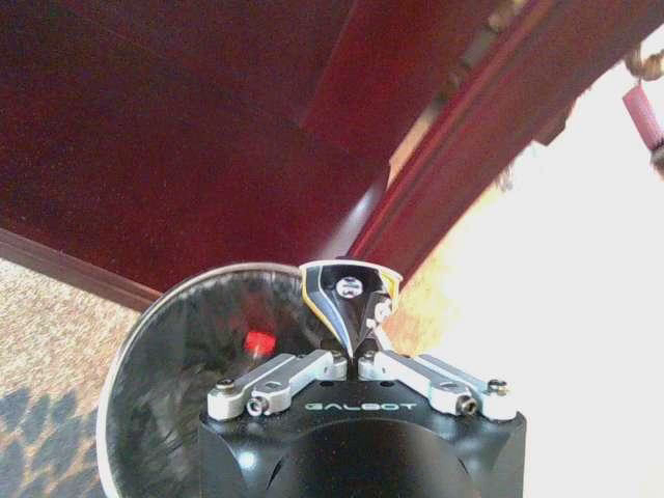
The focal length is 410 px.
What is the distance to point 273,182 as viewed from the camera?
701mm

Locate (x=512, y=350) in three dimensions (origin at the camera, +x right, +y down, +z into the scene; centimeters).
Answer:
(36.7, 19.7, 81.2)

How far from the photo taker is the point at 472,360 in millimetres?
759

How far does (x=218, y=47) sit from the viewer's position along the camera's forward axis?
70.2 cm

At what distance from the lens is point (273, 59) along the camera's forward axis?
706 mm

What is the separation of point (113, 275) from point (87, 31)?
1.602 ft

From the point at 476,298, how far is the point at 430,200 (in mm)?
533

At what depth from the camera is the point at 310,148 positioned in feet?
2.576

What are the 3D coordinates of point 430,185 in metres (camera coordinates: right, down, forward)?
(0.093, -0.062, 0.373)

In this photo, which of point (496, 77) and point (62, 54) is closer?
point (496, 77)

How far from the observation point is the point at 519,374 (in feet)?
2.576

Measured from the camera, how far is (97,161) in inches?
23.18

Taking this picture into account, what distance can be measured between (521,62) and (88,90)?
65.1 cm

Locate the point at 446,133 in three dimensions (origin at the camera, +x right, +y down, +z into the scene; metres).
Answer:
(0.098, -0.099, 0.337)

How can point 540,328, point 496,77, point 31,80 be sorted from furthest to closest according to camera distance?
point 540,328, point 31,80, point 496,77

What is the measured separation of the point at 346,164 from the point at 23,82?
1.771ft

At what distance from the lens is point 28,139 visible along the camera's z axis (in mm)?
564

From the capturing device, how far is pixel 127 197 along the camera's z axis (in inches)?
22.69

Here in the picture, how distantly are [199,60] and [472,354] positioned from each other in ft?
2.410

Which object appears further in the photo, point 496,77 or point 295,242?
point 295,242

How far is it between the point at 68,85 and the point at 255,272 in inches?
20.94

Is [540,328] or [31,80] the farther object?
[540,328]

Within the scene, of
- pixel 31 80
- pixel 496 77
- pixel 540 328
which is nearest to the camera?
pixel 496 77
